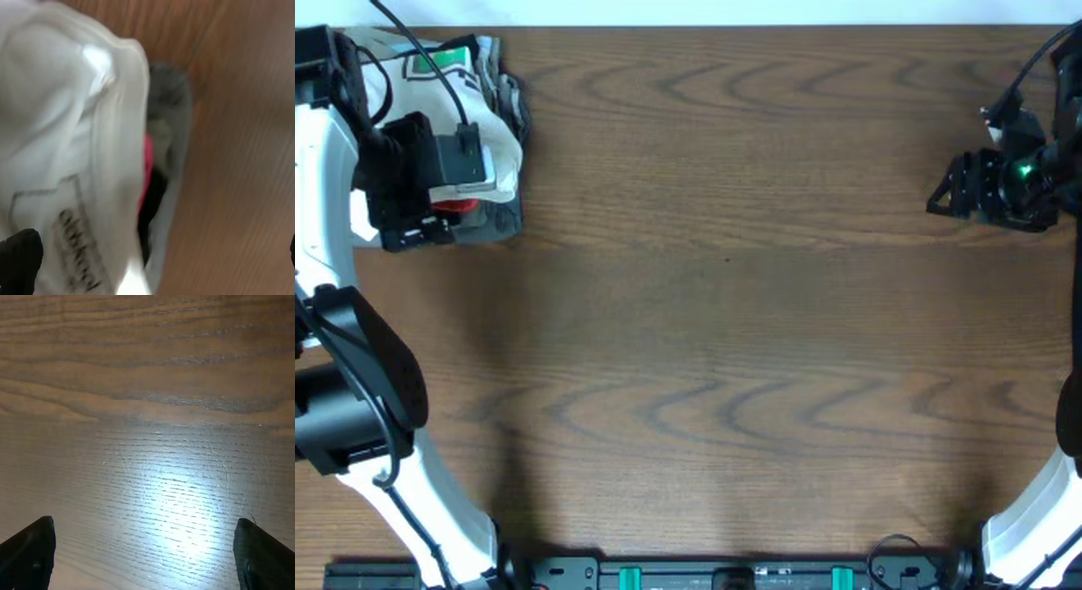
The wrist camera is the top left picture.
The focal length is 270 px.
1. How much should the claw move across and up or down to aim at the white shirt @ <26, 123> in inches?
2.8 to the left, 1.0 up
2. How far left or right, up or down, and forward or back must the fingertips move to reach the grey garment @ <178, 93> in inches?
0.3 to the right, 0.9 up, 4.5 forward
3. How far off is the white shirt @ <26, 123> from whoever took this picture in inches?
5.3
